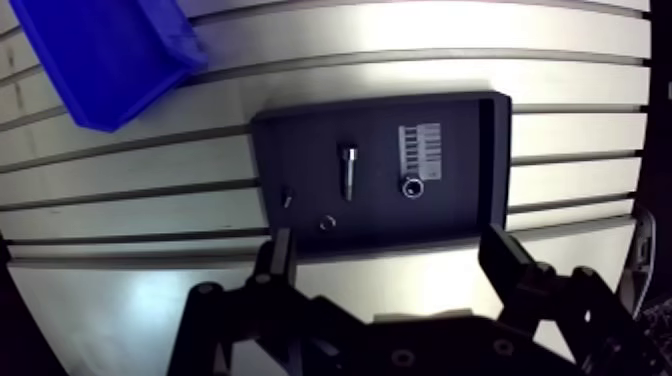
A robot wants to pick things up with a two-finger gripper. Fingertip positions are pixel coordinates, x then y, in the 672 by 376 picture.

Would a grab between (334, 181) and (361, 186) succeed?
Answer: Yes

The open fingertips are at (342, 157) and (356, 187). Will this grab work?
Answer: No

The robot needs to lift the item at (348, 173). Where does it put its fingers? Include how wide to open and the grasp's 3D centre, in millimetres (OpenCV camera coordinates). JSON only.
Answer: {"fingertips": [[331, 172], [366, 172]], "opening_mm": 30, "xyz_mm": [23, -16, 324]}

